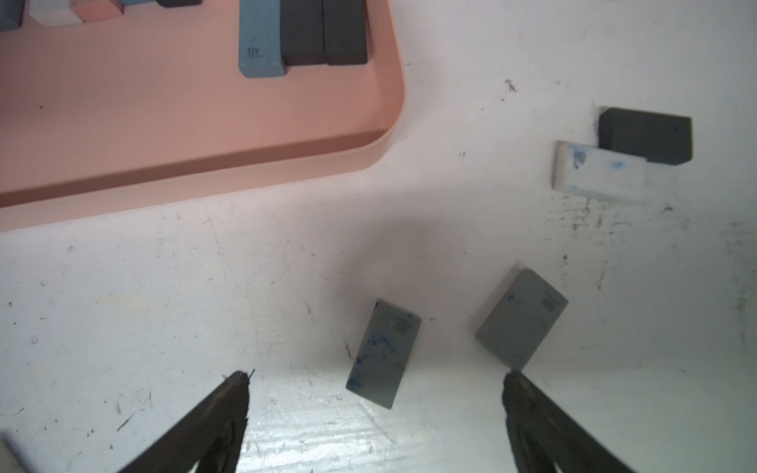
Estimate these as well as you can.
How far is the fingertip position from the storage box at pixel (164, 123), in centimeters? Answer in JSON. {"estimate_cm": 18.2}
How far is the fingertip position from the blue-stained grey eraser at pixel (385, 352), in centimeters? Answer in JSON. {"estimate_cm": 4.1}
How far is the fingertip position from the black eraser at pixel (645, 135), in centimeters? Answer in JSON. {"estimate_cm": 19.1}
